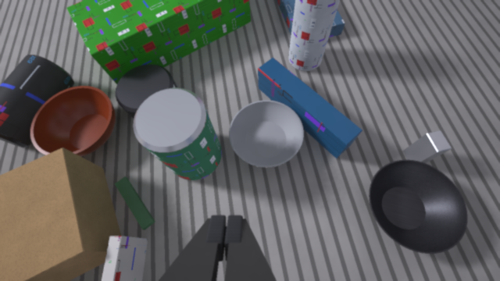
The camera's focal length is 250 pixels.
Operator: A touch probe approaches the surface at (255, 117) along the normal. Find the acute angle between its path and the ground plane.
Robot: 48°
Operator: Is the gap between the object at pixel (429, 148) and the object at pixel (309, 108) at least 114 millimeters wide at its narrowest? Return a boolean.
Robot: false
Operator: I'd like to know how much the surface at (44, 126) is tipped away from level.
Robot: 68°
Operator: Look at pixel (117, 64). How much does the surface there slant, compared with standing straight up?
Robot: 0°
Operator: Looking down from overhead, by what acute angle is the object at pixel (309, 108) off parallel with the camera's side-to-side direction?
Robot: 49°
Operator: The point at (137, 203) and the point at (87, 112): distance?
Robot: 169 millimeters
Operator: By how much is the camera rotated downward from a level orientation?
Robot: 66°
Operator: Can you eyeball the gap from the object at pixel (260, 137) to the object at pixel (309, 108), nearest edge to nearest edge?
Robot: 4 millimeters
